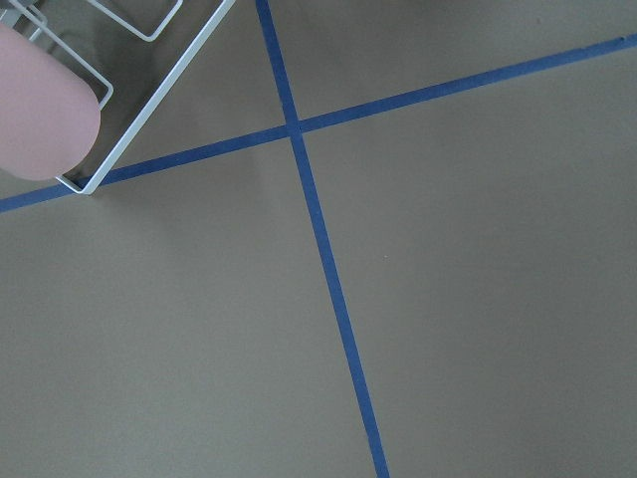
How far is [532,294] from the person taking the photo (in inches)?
14.47

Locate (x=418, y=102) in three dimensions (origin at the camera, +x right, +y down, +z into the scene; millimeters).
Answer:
(78, -109, 362)

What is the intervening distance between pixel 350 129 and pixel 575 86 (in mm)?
179

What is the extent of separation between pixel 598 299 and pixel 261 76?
0.320 metres

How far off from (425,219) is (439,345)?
101 mm

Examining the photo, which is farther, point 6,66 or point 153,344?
point 153,344

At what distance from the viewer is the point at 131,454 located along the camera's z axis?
1.228 feet

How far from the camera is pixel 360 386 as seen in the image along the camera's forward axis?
1.218 feet

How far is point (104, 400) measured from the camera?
373 mm

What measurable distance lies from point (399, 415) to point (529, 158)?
228mm

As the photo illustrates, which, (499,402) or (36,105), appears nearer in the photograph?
(36,105)

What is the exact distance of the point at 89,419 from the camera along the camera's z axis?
37.3cm

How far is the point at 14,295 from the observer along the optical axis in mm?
369

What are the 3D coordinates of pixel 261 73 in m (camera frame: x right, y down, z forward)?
(-0.045, -0.131, 0.361)

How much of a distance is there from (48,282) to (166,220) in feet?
0.352

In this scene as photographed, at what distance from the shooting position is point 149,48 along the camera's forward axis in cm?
35.9

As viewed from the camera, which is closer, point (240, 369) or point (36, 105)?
point (36, 105)

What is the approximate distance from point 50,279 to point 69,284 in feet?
0.051

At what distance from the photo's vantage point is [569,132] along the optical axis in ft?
1.187

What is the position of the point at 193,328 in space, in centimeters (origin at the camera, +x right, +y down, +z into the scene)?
(-10.0, 6.9, 37.0)

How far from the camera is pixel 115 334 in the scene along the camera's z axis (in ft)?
1.215
